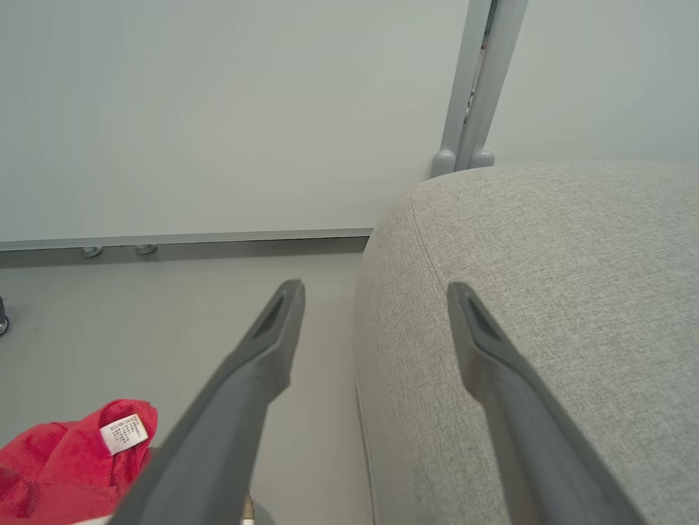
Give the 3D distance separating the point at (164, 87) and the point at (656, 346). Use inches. 23.2
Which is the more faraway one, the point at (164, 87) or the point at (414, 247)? point at (164, 87)
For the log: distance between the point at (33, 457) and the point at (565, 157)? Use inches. 31.8
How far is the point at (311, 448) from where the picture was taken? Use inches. 18.1
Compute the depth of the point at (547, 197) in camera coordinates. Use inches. 10.7
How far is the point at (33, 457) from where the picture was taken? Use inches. 11.3
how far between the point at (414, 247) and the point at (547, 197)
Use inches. 4.4
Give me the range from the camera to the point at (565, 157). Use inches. 24.4
